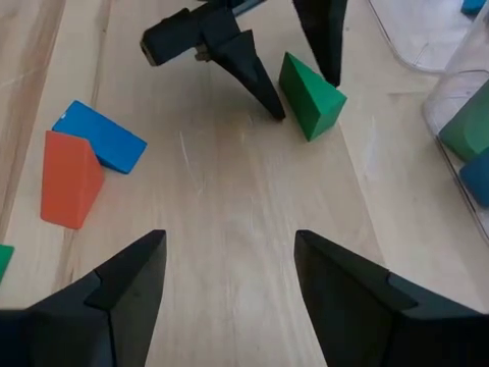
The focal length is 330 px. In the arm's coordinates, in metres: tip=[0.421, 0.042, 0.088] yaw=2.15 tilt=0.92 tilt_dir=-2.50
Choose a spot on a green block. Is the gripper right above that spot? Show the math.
Green block: pixel (316, 101)
Going straight down, the gripper lands at: (230, 303)
Offset right in the picture ≈ 0.062 m
Offset up in the picture ≈ 0.123 m
Picture right, in the arm's axes = (cos(yaw), sin(yaw)) = (cos(2.15), sin(2.15)) = (-0.547, 0.837)
Picture up, in the arm's axes = (-sin(yaw), cos(yaw)) = (-0.837, -0.547)
Move = offset right × picture right + offset up × picture up = 0.062 × (-0.547, 0.837) + 0.123 × (-0.837, -0.547) = (-0.137, -0.015) m
New position = tip + move = (0.421, 0.042) + (-0.137, -0.015) = (0.284, 0.027) m
Length of the move = √((-0.137)² + (-0.015)²) = 0.138 m
Lined up (within 0.02 m)? 0.138 ≥ 0.02, so no
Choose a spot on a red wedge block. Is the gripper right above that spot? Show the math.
Red wedge block: pixel (73, 176)
Going straight down, the gripper lands at: (230, 303)
Offset right in the picture ≈ -0.092 m
Offset up in the picture ≈ 0.068 m
Picture right, in the arm's axes = (cos(yaw), sin(yaw)) = (cos(2.15), sin(2.15)) = (-0.547, 0.837)
Picture up, in the arm's axes = (-sin(yaw), cos(yaw)) = (-0.837, -0.547)
Move = offset right × picture right + offset up × picture up = -0.092 × (-0.547, 0.837) + 0.068 × (-0.837, -0.547) = (-0.007, -0.114) m
New position = tip + move = (0.421, 0.042) + (-0.007, -0.114) = (0.414, -0.072) m
Length of the move = √((-0.007)² + (-0.114)²) = 0.114 m
Lined up (within 0.02 m)? 0.114 ≥ 0.02, so no
